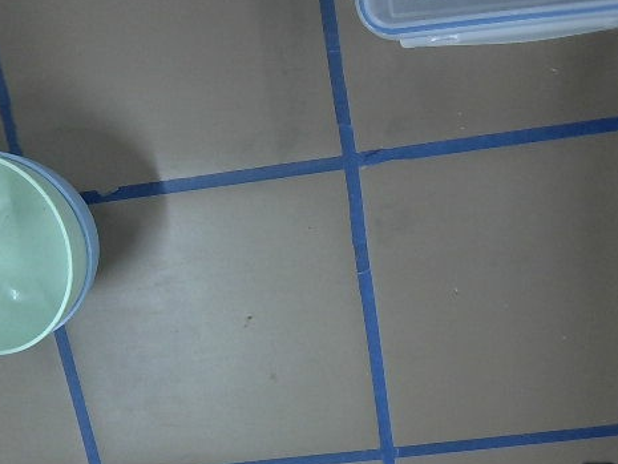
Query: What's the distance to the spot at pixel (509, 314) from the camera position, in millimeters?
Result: roughly 460 mm
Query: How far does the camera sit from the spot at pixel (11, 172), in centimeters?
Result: roughly 44.9 cm
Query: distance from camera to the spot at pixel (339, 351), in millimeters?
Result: roughly 482 mm
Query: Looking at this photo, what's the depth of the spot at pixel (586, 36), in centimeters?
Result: roughly 41.5 cm
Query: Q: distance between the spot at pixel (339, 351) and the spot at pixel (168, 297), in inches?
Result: roughly 5.5 in
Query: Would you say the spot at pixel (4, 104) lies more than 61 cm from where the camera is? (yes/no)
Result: no
